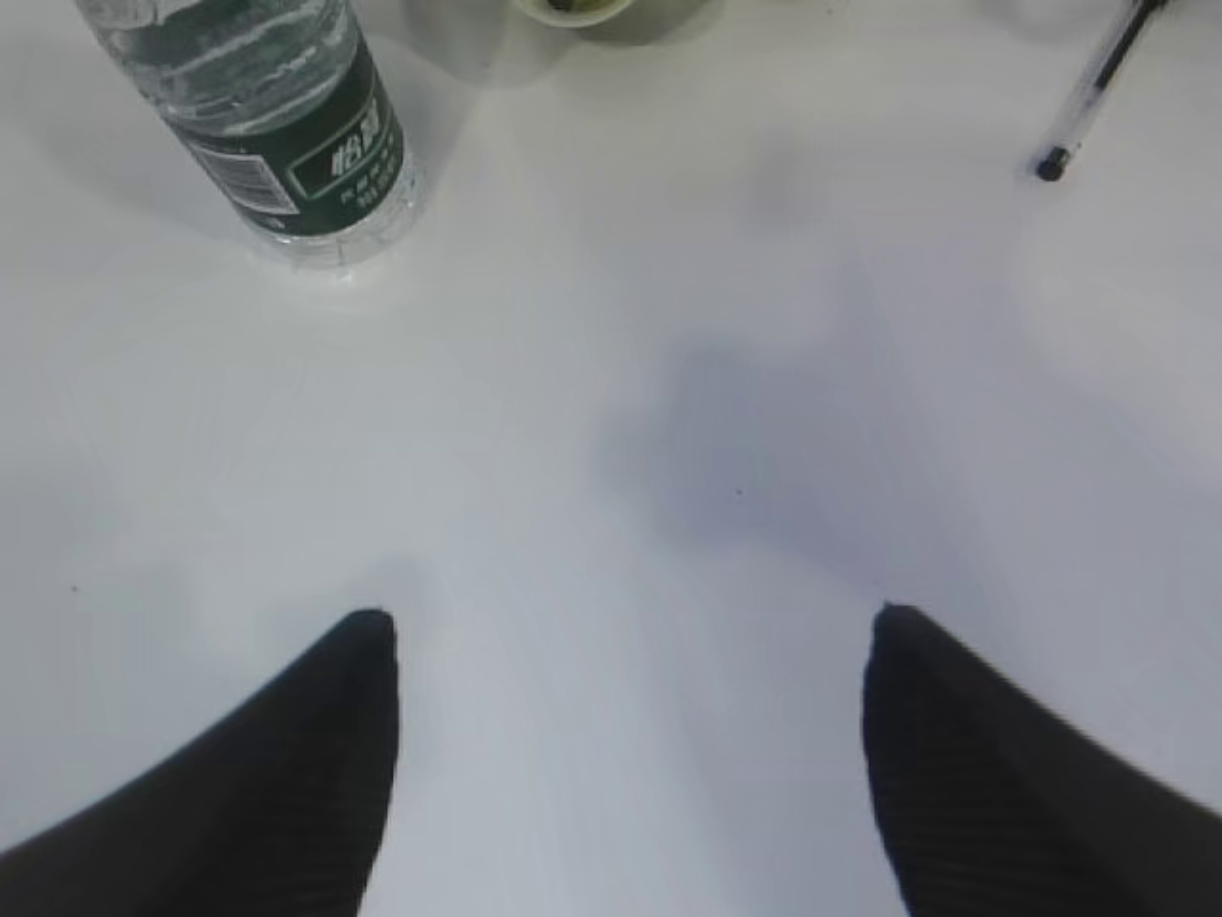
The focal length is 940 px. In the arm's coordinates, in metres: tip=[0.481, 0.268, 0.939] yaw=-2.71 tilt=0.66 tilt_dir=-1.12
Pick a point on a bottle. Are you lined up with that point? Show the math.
Bottle: pixel (270, 90)
Where the gripper would land if it went straight down: (628, 696)
Error right in the image ≈ -0.089 m
Error up in the image ≈ 0.141 m
Image right, in the arm's axes = (cos(yaw), sin(yaw)) = (cos(-2.71), sin(-2.71)) = (-0.908, -0.418)
Image up, in the arm's axes = (-sin(yaw), cos(yaw)) = (0.418, -0.908)
Move = error right * image right + error up * image up = -0.089 * (-0.908, -0.418) + 0.141 * (0.418, -0.908) = (0.140, -0.091) m
Goal = tip + move = (0.481, 0.268) + (0.140, -0.091) = (0.621, 0.177) m
Length of the move = sqrt(0.140^2 + (-0.091)^2) = 0.167 m
Lined up (within 0.02 m)? 0.167 >= 0.02, so no
